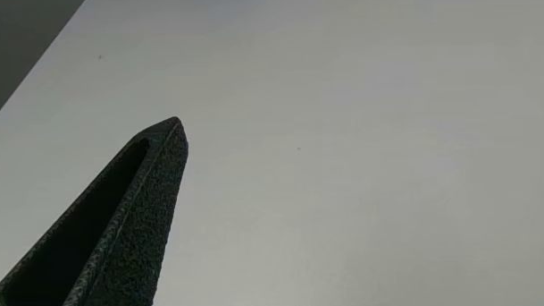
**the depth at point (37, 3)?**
91.8 centimeters

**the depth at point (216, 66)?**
42.5 centimeters

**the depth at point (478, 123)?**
31.0 centimeters

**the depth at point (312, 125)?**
34.6 centimeters

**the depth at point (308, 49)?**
41.2 centimeters

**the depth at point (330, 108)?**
35.5 centimeters

